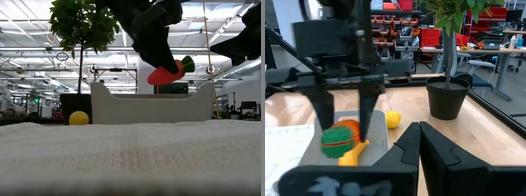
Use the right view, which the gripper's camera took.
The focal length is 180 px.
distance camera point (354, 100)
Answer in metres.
Around 0.611 m.
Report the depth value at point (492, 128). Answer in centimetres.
Around 44.6 cm.
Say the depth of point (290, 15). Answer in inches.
Around 179.9 in.
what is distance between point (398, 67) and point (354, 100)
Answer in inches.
Around 16.7 in.
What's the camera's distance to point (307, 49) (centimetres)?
Around 17.3 cm.
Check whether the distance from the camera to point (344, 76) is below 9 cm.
Nope.
